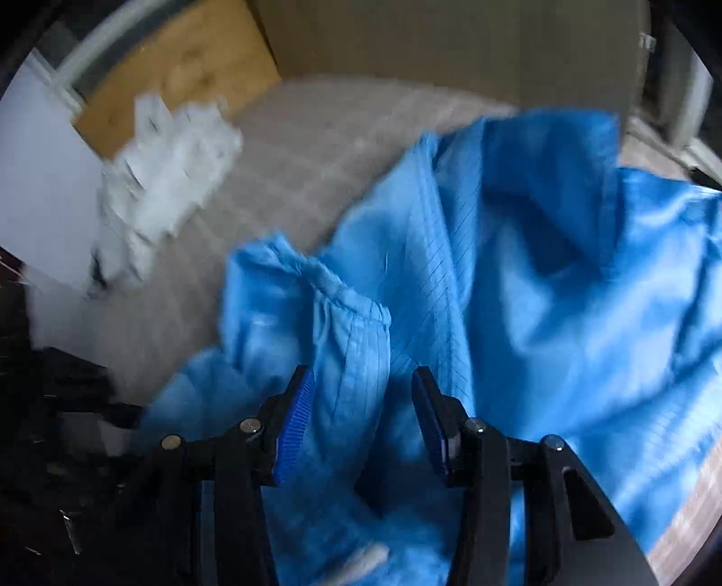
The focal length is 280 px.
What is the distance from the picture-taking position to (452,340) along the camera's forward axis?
124mm

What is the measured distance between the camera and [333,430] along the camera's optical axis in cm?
11.7

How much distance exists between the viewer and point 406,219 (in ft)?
0.49

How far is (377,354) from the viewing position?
0.13m

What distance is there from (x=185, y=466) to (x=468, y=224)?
0.564 feet

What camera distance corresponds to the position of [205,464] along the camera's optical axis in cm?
6.2

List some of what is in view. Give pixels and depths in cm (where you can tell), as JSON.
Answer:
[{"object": "elastic-cuffed sleeve", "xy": [347, 325], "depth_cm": 13.2}, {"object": "blue garment", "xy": [518, 270]}]

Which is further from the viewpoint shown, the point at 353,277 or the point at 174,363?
the point at 174,363

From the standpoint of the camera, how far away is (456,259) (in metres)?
0.14

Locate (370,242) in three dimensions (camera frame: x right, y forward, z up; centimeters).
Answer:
(0.6, 15.5, 3.3)

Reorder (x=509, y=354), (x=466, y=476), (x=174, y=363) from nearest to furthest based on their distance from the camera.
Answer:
(x=466, y=476), (x=509, y=354), (x=174, y=363)

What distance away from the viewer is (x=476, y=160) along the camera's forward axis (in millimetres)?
158

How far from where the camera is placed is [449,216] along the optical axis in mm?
153

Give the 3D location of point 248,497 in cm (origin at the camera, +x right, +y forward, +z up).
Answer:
(-2.6, 4.8, -4.6)

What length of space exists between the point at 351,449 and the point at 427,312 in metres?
0.07

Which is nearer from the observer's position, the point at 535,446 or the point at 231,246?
the point at 535,446

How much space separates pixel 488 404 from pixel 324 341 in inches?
3.37

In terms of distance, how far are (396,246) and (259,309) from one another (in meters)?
0.09
